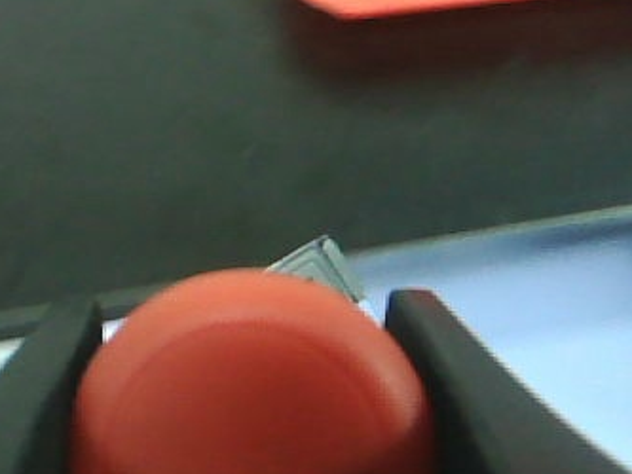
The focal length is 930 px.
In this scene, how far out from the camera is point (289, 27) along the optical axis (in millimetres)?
484

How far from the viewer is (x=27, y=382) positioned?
0.317 ft

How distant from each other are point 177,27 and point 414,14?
0.412 ft

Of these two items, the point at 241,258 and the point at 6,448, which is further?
the point at 241,258

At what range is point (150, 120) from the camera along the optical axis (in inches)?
17.73

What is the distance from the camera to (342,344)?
0.102 meters

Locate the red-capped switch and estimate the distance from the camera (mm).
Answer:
(251,459), 98 mm

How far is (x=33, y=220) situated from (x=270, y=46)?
15.0cm

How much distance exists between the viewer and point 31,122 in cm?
44.7

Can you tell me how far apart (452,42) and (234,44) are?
11.3cm

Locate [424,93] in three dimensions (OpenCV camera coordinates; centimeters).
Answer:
(5.4, -7.1, 46.4)

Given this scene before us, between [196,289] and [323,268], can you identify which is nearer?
[196,289]

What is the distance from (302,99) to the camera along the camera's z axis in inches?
18.09

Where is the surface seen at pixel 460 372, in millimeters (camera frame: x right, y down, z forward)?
(15, 14, 99)

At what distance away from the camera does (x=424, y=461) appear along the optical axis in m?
0.101

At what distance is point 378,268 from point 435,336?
316 millimetres

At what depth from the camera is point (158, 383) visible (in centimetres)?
9.9

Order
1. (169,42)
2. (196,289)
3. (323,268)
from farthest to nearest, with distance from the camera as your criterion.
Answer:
(169,42) > (323,268) > (196,289)
